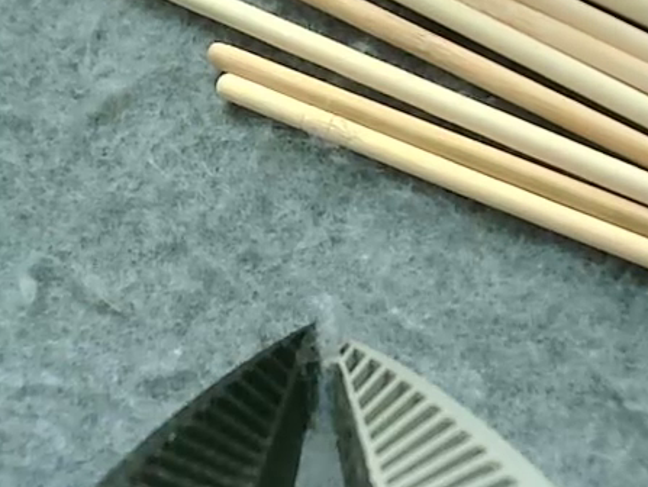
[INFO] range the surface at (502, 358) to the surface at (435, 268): 2 centimetres.
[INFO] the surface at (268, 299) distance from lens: 14 centimetres.
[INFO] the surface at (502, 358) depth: 13 centimetres.
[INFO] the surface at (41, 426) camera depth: 14 centimetres.
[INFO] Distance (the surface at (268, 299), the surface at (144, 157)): 4 centimetres.
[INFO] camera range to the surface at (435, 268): 14 centimetres.
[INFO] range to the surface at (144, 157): 15 centimetres.
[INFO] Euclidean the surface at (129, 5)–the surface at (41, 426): 9 centimetres.
